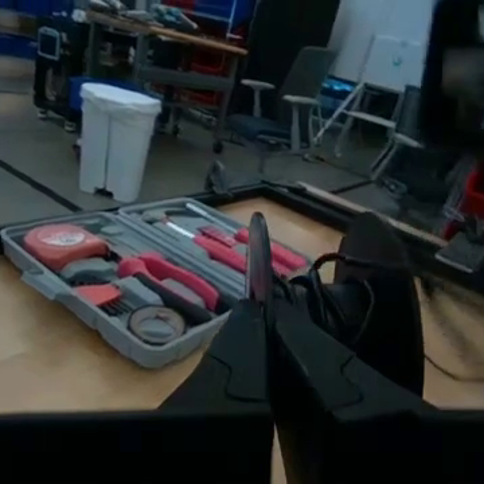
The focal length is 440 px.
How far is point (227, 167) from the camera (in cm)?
348.9
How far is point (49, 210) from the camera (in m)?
2.31
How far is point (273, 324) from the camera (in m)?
0.09
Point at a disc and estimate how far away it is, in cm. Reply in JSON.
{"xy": [156, 323], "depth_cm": 32.0}
